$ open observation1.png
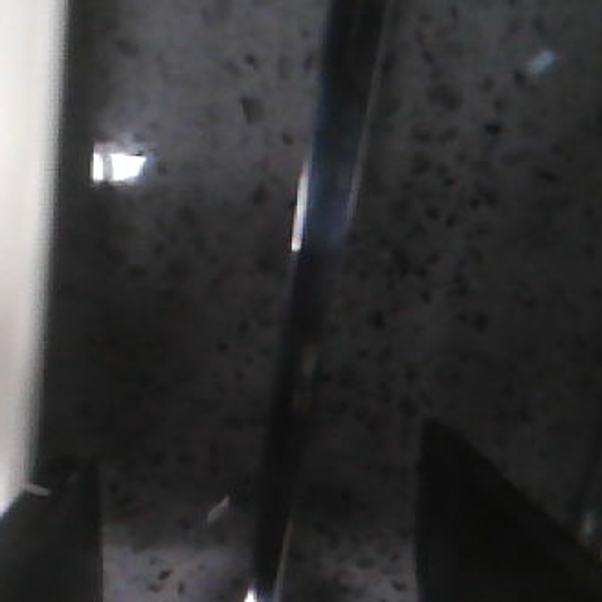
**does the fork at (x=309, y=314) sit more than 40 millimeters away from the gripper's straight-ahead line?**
No

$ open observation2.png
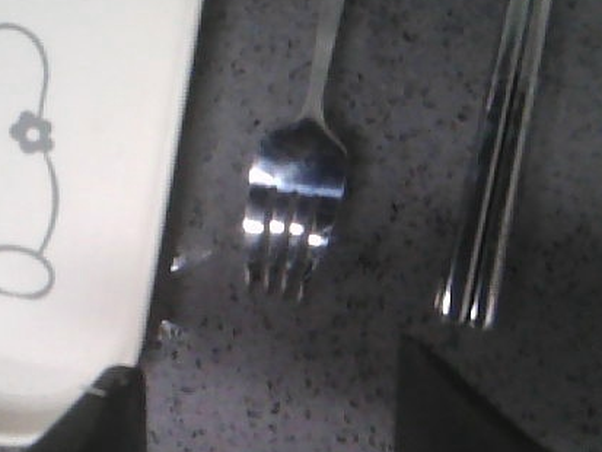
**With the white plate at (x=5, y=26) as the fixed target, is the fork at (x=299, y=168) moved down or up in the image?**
Up

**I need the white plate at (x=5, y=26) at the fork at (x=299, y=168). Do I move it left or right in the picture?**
Right

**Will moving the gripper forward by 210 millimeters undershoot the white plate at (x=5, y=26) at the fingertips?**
No

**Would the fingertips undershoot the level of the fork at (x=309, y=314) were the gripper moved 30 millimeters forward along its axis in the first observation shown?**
No

